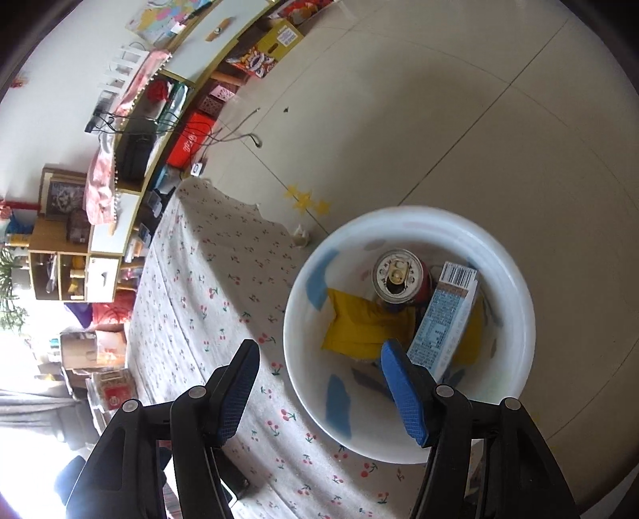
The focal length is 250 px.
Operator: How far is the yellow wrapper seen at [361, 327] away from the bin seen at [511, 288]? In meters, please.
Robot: They're about 0.124 meters apart.
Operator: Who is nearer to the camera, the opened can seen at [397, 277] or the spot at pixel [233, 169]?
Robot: The nearer one is the opened can seen at [397, 277].
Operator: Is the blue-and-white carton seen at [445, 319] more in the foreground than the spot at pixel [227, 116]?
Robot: Yep
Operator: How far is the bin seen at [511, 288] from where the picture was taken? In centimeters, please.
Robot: Maybe 11.7 centimeters.
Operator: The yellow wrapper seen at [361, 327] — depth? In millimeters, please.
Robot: Estimated at 204 millimeters.
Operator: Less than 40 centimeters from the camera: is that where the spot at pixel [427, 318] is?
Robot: Yep
